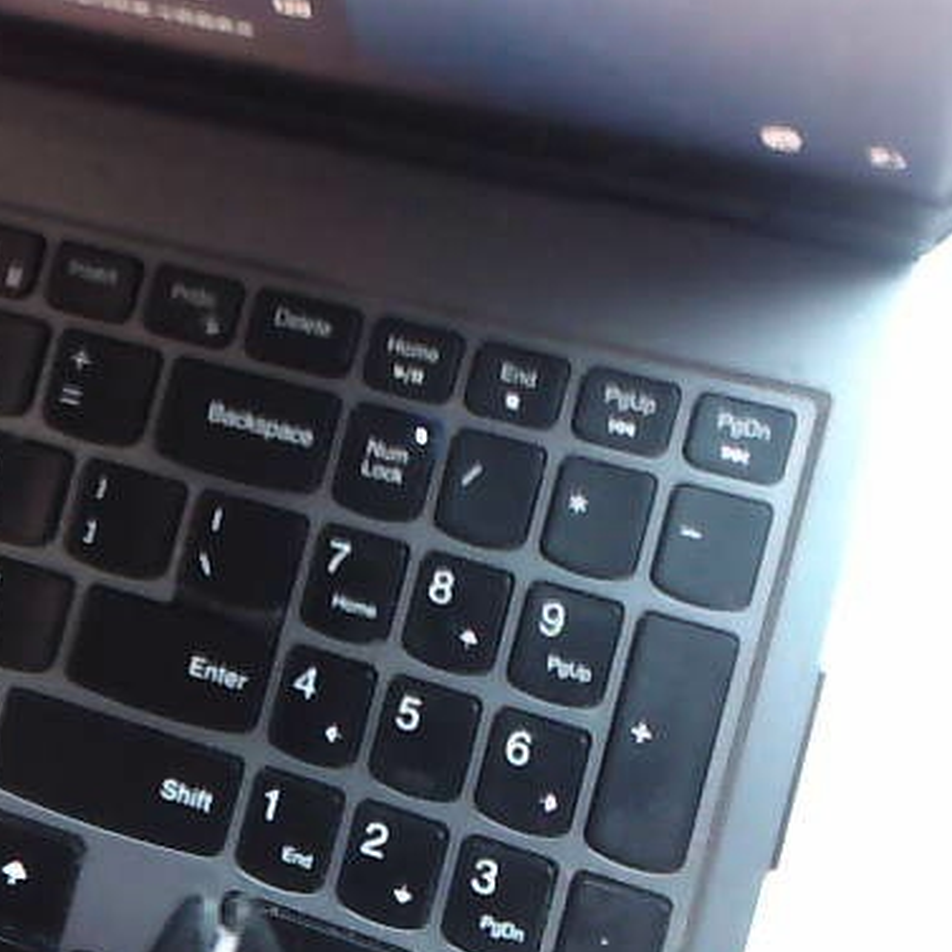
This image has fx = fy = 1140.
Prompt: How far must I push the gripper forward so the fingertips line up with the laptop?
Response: About 0.094 m, forward only.

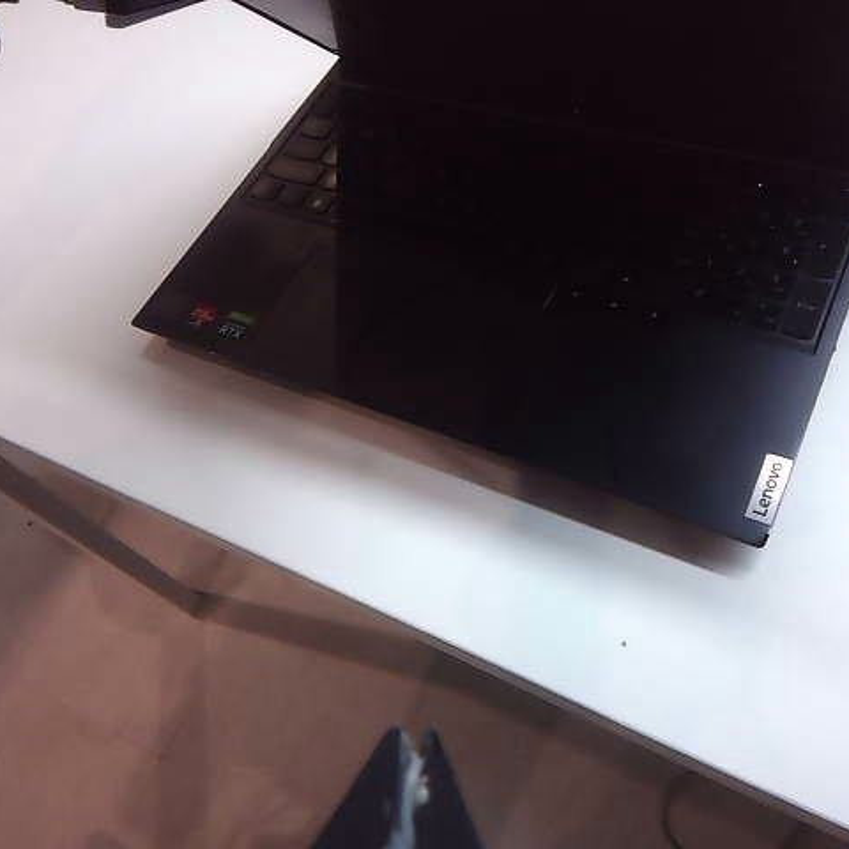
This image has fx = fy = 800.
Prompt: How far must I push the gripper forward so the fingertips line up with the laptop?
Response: About 0.359 m, forward only.

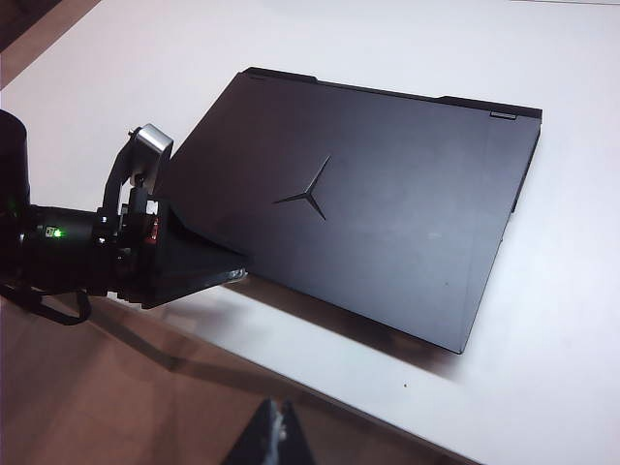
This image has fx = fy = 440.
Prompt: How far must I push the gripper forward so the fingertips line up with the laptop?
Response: About 0.307 m, forward only.

